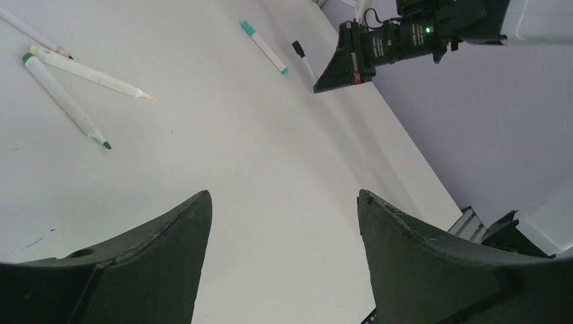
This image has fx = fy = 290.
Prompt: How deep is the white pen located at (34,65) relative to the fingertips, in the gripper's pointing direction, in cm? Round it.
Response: 15cm along the approach axis.

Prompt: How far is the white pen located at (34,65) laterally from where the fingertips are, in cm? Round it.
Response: Probably 22cm to the left.

